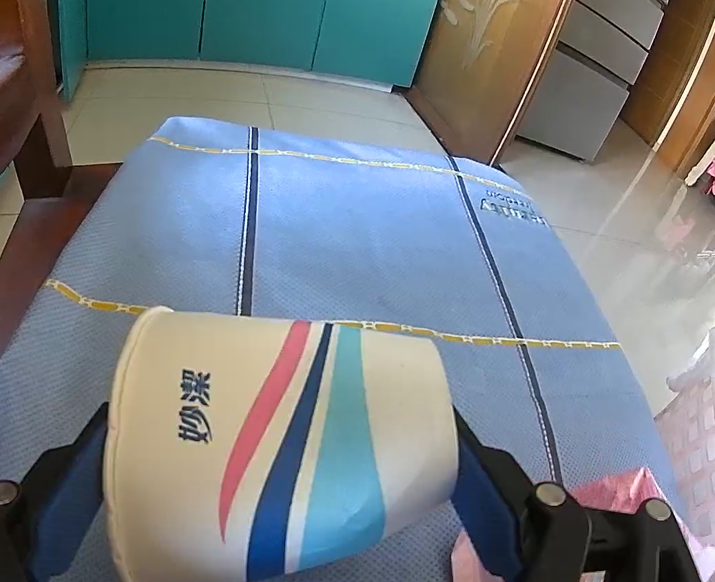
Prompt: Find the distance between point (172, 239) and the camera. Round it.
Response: 9 in

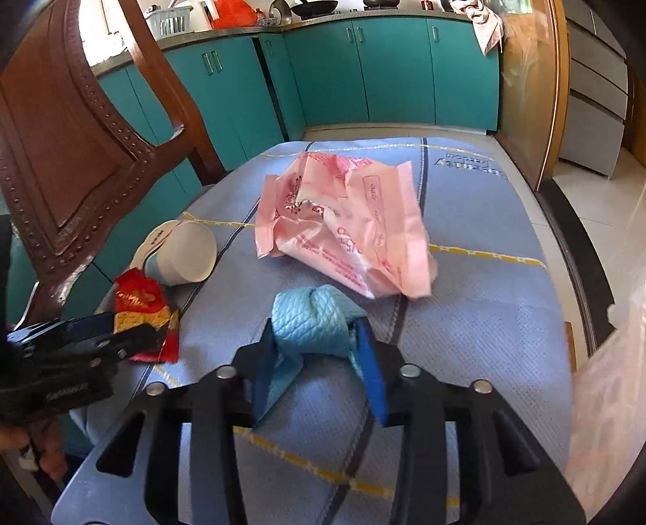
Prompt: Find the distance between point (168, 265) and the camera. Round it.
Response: 7 in

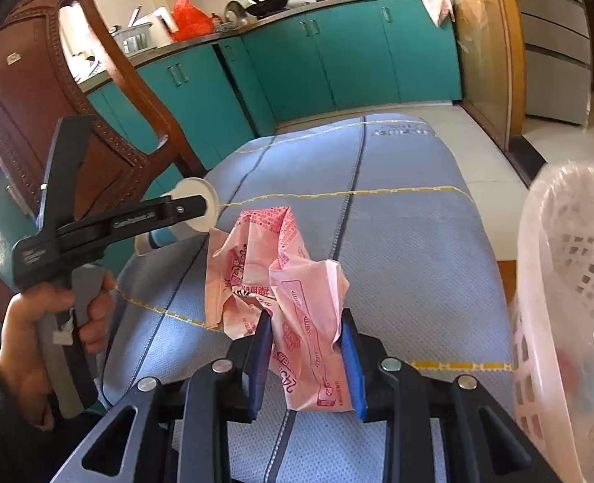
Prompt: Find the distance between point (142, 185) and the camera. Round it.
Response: 13 in

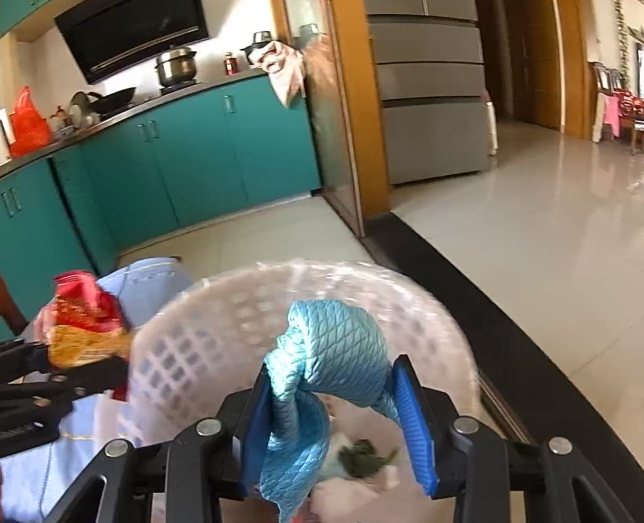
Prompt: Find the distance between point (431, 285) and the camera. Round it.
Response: 39 in

